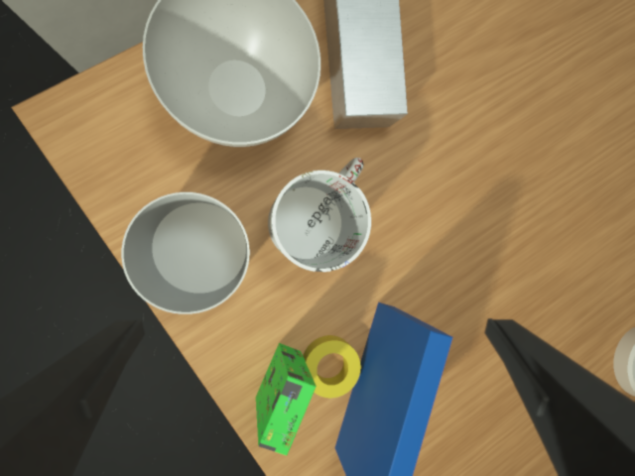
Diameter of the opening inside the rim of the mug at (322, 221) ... 8 cm
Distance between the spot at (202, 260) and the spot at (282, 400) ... 15 cm
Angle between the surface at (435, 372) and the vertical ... 90 deg
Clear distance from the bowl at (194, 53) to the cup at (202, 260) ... 4 cm
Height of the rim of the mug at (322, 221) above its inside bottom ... 8 cm
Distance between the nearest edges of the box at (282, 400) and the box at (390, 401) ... 6 cm
